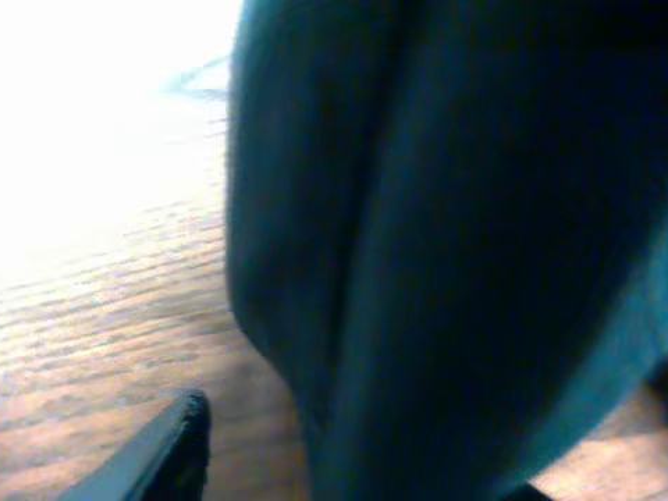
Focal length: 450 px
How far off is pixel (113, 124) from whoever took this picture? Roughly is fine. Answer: The camera's distance to pixel (113, 124) comes out to 23 cm.
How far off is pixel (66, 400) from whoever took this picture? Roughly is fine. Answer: The camera's distance to pixel (66, 400) comes out to 14 cm.
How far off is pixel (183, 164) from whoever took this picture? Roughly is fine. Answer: The camera's distance to pixel (183, 164) comes out to 21 cm.
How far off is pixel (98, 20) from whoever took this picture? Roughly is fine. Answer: The camera's distance to pixel (98, 20) comes out to 30 cm.
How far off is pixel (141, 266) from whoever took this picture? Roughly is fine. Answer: The camera's distance to pixel (141, 266) comes out to 17 cm.
